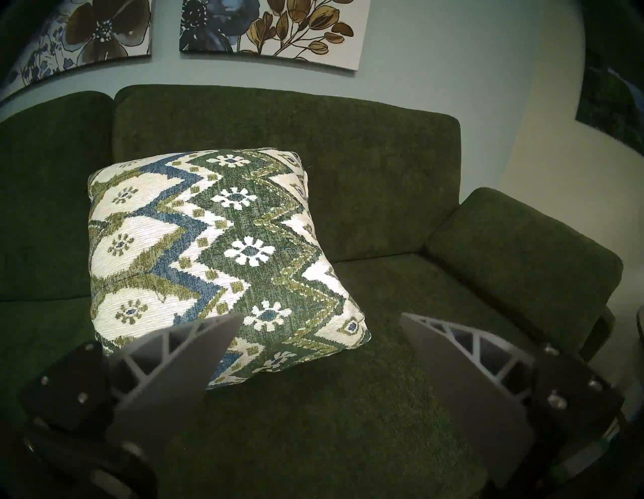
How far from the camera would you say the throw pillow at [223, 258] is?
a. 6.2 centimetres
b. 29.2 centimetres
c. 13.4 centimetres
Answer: b.
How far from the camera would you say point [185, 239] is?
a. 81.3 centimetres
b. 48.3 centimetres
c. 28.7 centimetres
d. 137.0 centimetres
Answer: c.
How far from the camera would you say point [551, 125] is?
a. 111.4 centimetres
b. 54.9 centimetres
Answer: a.
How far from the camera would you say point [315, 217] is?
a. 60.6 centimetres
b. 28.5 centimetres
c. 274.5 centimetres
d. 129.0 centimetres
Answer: a.
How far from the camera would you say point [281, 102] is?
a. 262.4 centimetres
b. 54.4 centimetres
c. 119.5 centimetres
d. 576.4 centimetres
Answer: b.
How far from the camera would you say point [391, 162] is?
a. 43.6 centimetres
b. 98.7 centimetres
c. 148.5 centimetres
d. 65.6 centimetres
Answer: d.
